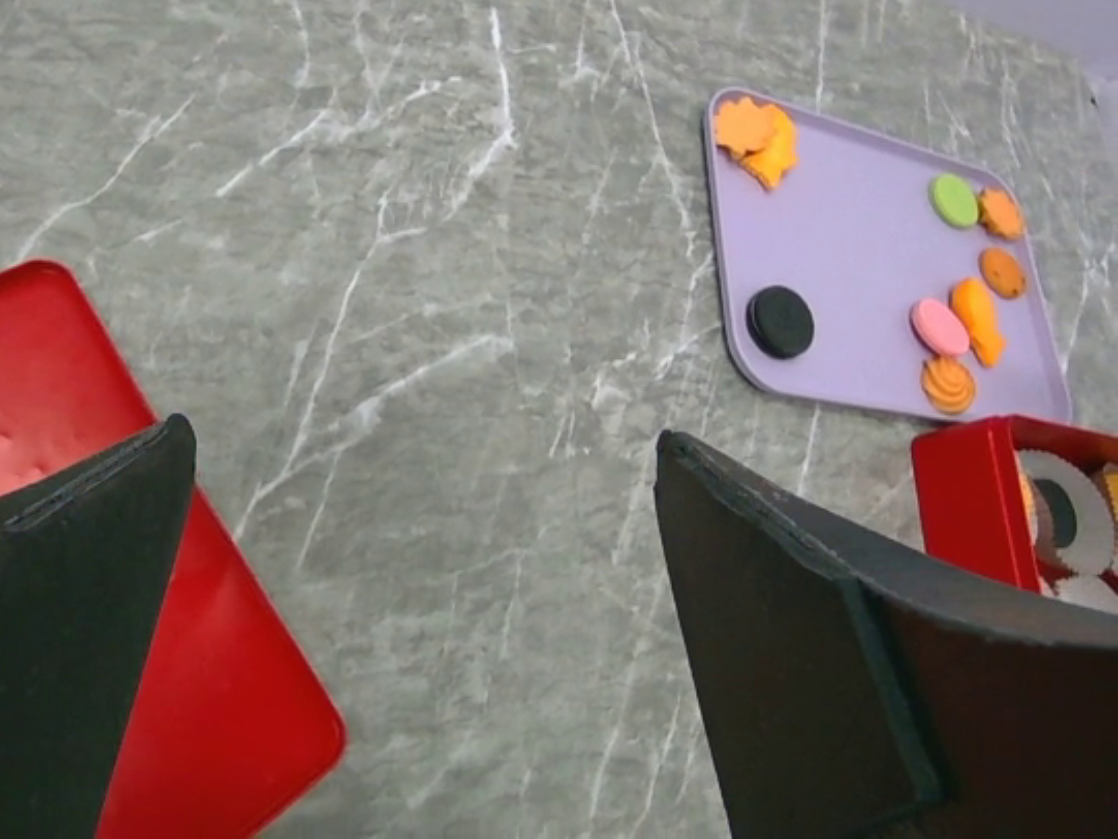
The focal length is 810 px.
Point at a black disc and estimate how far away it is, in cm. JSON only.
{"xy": [780, 321], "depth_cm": 49.3}
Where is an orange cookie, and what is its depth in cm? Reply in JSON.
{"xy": [945, 383], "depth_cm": 53.6}
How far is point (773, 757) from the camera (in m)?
0.10
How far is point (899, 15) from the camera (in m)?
0.69
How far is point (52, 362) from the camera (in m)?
0.34
